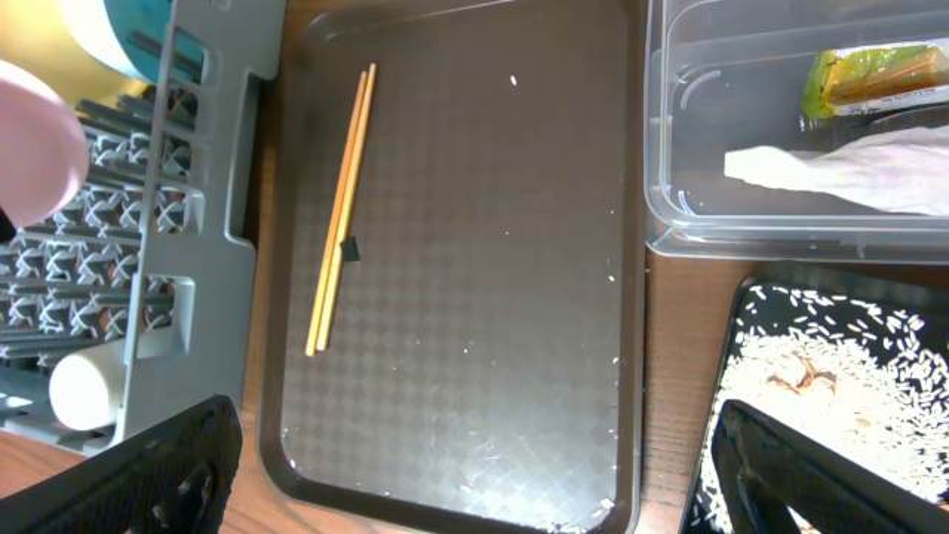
tool tip to the black tray at <452, 427> along axis: 20 centimeters
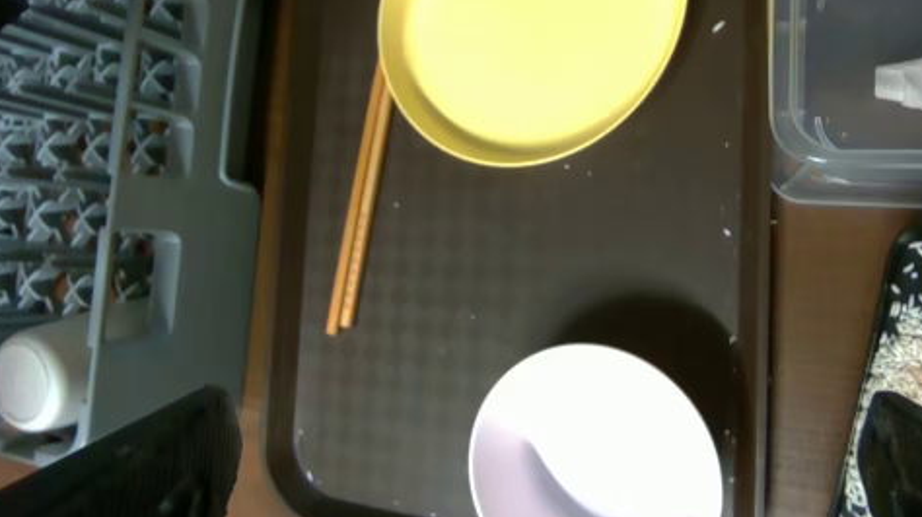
tool tip to the wooden chopstick along axis: 28 centimeters
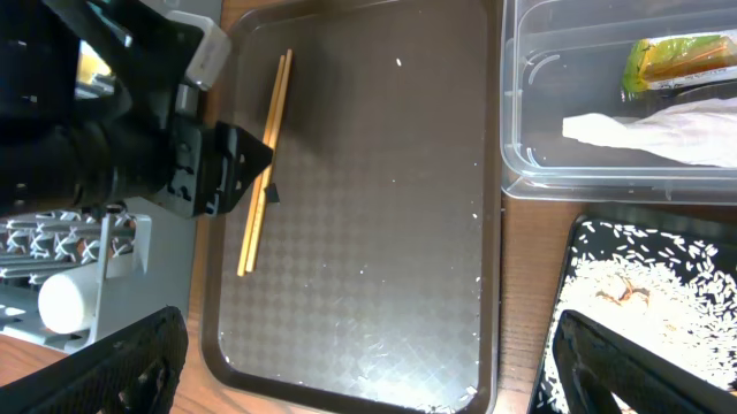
tool tip to the black tray at <717, 234> along axis: 16 centimeters
